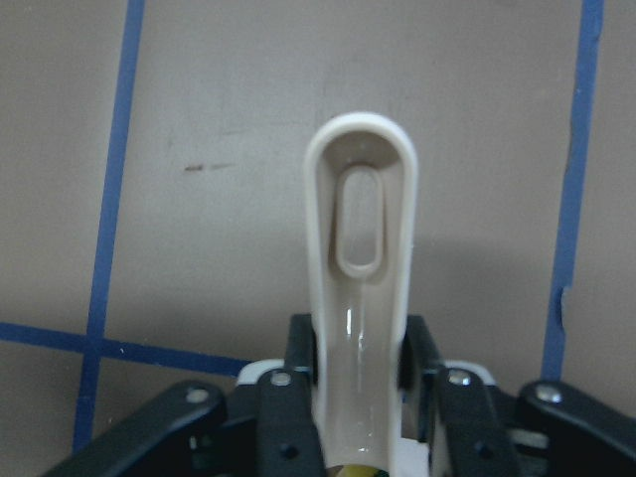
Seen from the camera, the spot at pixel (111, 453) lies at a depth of 82 millimeters.
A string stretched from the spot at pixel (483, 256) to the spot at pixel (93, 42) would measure 254 millimeters.
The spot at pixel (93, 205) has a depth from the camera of 265 millimeters.
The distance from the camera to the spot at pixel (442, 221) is 239 millimeters.
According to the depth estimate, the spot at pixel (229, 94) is 259 millimeters from the camera.
